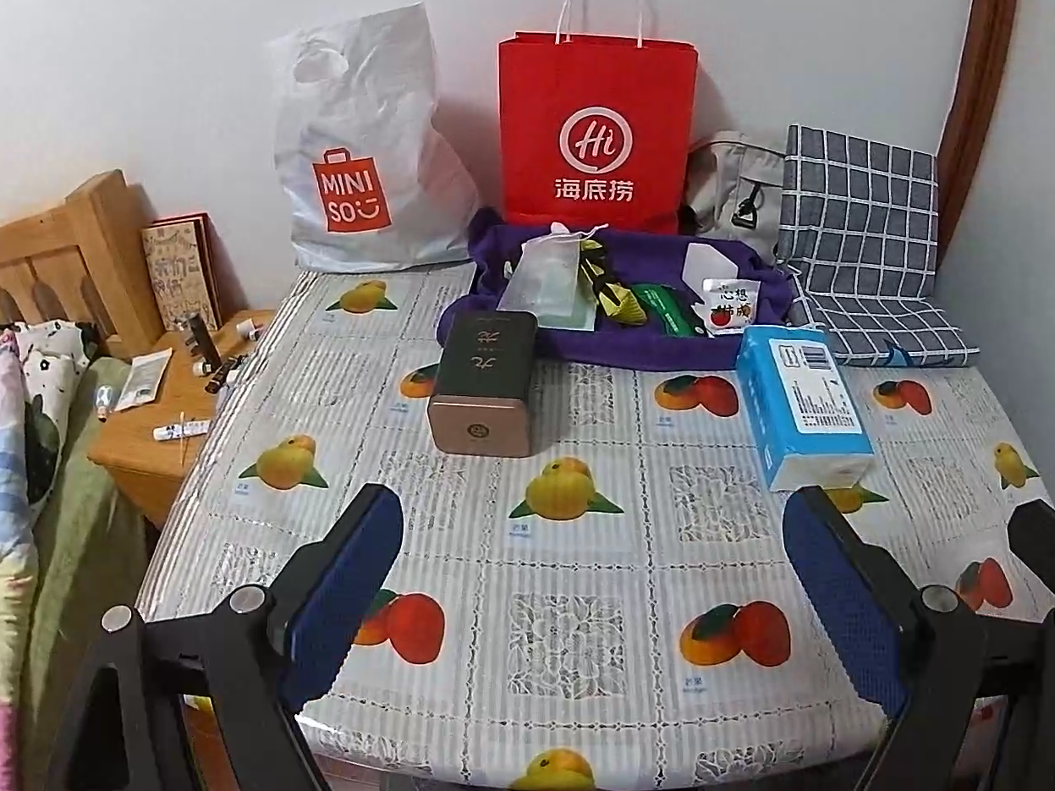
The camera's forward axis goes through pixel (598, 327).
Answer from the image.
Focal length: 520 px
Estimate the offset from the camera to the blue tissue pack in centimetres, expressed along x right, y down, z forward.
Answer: (18.1, 4.6, 41.9)
